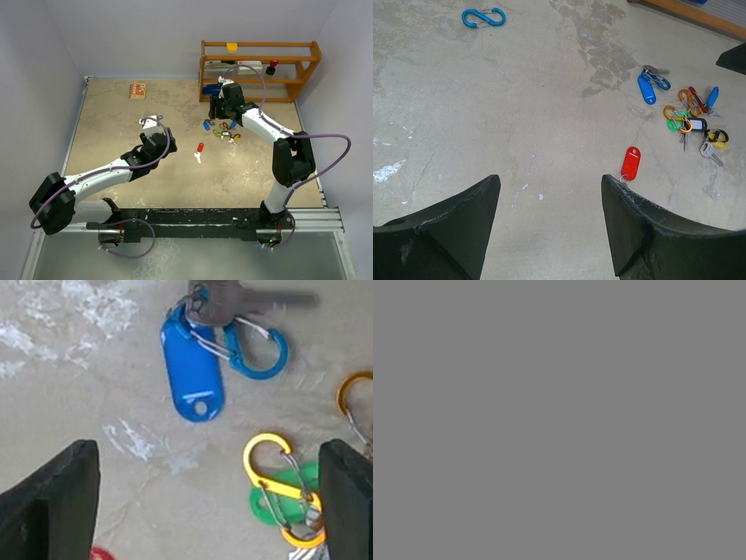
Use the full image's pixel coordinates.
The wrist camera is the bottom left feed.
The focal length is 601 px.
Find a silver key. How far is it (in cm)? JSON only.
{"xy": [233, 297], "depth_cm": 25.0}
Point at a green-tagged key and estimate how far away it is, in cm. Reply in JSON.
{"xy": [282, 502], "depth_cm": 25.5}
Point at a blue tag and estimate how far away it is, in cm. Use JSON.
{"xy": [192, 363], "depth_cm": 25.6}
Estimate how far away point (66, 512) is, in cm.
11.3
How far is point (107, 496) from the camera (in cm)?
27.3
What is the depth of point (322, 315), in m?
0.25
